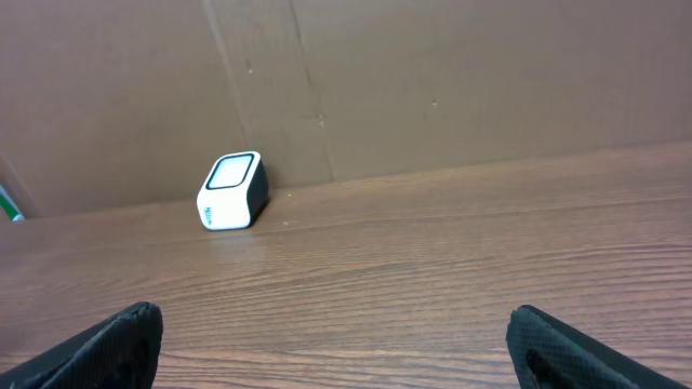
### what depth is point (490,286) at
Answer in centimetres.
Maybe 34.4 centimetres.

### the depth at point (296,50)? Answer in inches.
22.5 inches, roughly.

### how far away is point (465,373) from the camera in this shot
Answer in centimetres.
About 27.0 centimetres from the camera.

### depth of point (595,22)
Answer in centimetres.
That's 48.4 centimetres.

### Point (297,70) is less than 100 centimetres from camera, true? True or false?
True

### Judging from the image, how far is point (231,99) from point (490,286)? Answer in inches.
I'd say 20.4 inches.

